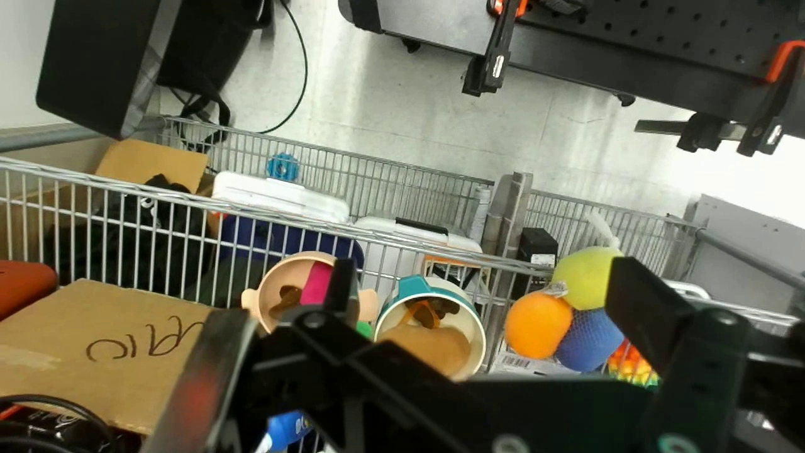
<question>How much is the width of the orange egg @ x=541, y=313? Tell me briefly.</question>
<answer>Looks like 6.5 centimetres.</answer>
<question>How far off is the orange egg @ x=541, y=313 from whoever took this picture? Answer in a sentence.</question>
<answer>The camera is 51.5 centimetres from the orange egg @ x=541, y=313.</answer>
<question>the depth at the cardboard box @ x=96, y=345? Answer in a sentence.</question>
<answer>It's roughly 48.2 centimetres from the lens.</answer>
